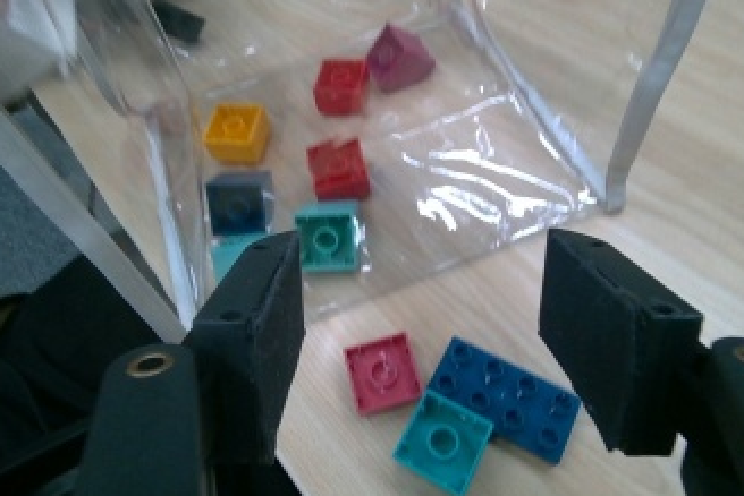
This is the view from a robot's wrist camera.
What's the 3D distance the red toy brick at (345, 75) to the teal toy brick at (445, 440) (cm)?
Answer:
23.0
Hey, how wide's the red block at (384, 383) (cm)?
Answer:
3.0
How far should the jaws open to grab the red toy brick at (345, 75) (cm)?
Answer:
3.4
